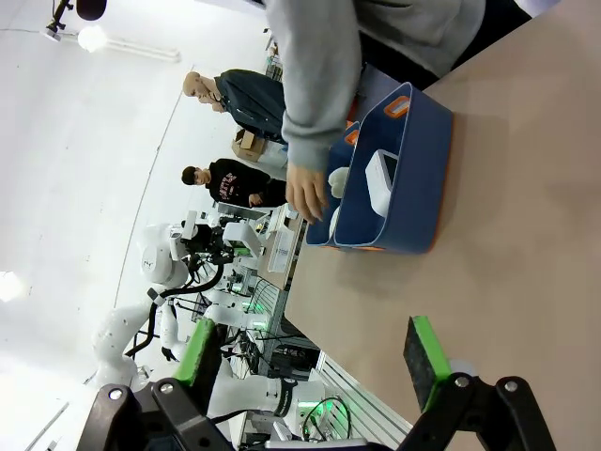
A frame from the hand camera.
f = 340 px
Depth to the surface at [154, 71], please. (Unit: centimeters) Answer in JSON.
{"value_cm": 387.2}
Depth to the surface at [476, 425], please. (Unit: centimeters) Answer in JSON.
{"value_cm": 8.7}
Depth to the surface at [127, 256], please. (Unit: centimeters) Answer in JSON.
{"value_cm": 372.9}
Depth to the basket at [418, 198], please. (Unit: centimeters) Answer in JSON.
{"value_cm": 47.9}
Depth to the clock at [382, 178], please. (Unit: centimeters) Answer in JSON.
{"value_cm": 53.7}
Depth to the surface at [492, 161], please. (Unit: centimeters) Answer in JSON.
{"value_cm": 40.6}
